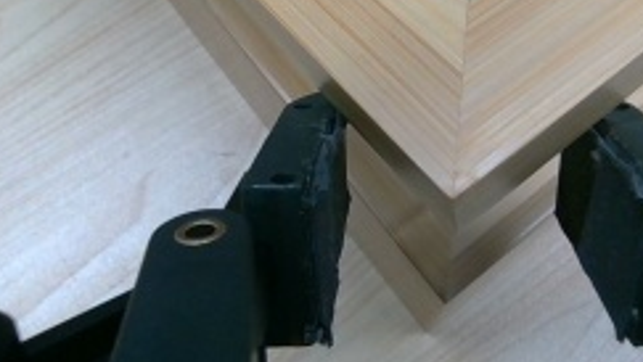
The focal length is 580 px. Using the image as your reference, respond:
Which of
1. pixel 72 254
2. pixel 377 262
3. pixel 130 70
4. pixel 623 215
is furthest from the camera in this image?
pixel 130 70

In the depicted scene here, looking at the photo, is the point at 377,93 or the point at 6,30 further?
the point at 6,30

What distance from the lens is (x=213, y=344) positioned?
6.0 cm

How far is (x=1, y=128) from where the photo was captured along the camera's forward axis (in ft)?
0.759

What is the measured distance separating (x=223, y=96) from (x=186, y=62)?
0.072 feet

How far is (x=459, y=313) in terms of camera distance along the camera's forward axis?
187 millimetres

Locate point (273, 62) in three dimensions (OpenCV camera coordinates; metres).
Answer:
(-0.011, -0.029, 0.141)

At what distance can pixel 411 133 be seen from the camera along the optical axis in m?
0.086

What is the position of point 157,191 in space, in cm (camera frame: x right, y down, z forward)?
(-5.6, 0.3, 21.5)

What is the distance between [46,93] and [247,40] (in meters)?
0.114

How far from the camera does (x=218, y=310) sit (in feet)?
0.211

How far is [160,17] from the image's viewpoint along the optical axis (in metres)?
0.240

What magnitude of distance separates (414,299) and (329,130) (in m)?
0.096

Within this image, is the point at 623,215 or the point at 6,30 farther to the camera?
the point at 6,30

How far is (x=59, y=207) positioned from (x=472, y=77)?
174mm

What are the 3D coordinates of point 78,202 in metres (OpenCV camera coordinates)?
(-0.083, 0.007, 0.217)

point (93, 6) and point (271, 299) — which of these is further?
point (93, 6)

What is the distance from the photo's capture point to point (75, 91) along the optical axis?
233 mm

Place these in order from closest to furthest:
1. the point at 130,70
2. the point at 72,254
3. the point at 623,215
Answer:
1. the point at 623,215
2. the point at 72,254
3. the point at 130,70

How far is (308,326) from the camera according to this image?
0.087m

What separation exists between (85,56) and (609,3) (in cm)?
20.5

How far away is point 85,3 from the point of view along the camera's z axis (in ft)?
0.809

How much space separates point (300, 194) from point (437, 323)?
0.123 meters
